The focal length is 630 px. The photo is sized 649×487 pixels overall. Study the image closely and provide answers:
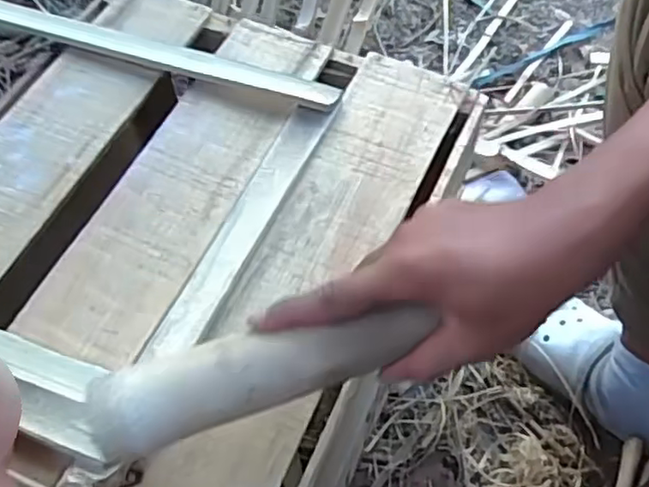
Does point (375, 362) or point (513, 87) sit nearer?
point (375, 362)

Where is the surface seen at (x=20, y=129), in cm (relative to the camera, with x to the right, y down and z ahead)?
(-24.4, -9.1, 50.9)

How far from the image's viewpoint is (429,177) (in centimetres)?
48.5

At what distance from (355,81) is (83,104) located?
224 millimetres

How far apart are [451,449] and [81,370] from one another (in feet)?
1.48

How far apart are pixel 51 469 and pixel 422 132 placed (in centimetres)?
35.0

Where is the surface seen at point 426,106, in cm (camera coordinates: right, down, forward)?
(8.3, -11.1, 51.5)

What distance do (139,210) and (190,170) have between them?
5.0 cm

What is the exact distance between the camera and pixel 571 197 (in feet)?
1.02

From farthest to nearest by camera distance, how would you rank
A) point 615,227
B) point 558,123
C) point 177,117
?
1. point 558,123
2. point 177,117
3. point 615,227

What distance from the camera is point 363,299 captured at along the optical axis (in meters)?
0.33

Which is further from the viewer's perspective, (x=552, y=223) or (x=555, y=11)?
(x=555, y=11)

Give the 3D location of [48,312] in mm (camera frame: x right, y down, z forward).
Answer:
(-185, 46, 426)

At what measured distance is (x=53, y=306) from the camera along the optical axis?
42.8 cm

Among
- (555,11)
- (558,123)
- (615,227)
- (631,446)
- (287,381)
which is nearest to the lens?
(615,227)

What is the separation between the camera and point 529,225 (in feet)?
1.03

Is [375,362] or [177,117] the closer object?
[375,362]

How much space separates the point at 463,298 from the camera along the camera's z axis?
0.32 metres

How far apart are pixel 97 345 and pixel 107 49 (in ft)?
0.88

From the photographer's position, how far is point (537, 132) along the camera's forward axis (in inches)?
35.97

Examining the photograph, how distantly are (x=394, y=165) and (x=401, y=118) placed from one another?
0.151 ft

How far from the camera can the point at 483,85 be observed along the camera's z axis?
3.222 ft

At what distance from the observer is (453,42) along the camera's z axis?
103.6 centimetres
